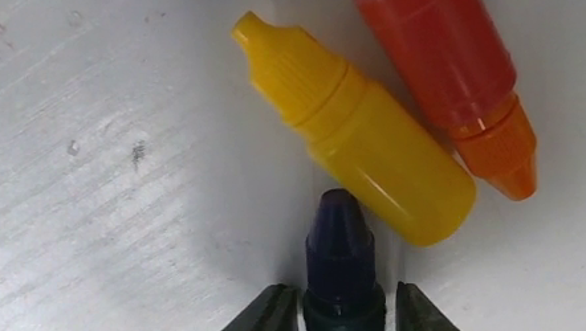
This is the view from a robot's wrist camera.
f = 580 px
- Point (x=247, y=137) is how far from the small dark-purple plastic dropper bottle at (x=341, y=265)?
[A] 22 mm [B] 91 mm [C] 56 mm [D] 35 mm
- [D] 35 mm
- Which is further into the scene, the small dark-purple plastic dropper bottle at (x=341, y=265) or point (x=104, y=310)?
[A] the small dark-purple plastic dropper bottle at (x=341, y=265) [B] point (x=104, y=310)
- [B] point (x=104, y=310)
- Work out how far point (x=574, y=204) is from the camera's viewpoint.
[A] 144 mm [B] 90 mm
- [A] 144 mm
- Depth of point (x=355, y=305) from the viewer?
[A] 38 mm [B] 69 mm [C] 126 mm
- [C] 126 mm
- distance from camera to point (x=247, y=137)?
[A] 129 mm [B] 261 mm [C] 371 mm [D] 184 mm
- [A] 129 mm
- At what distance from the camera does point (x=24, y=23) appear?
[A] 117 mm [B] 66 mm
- [A] 117 mm
